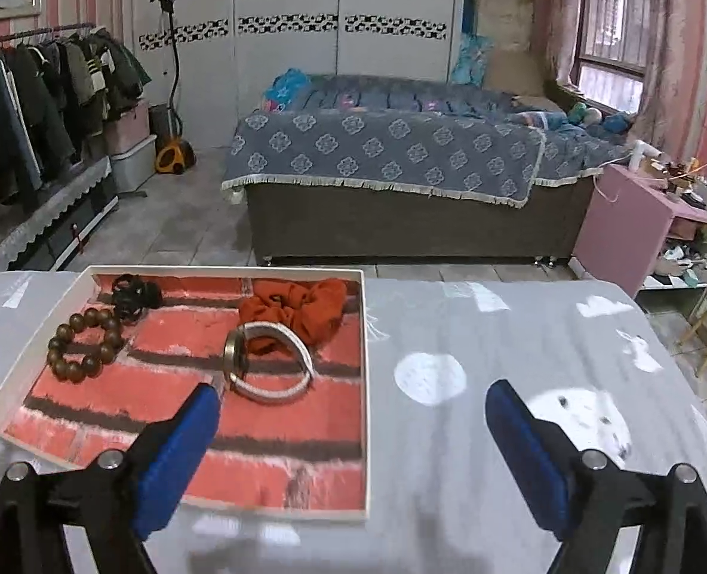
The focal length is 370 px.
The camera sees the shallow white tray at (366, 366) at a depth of 0.267 m.
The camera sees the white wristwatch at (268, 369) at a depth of 0.302 m.
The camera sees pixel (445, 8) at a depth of 2.499 m.
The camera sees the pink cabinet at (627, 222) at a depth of 1.288 m.
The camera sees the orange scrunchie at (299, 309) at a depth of 0.323 m.
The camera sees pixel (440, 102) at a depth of 2.505 m.
